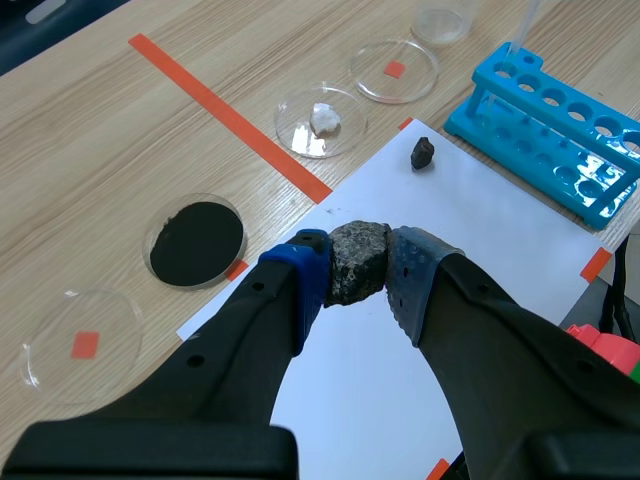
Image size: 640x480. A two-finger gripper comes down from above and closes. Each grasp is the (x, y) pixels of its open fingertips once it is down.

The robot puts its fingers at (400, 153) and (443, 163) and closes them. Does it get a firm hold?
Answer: Yes

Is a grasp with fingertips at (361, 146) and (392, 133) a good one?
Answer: No

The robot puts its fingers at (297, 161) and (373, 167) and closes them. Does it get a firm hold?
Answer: No

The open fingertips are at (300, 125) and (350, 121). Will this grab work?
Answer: Yes

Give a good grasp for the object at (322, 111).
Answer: [[300, 123], [349, 120]]

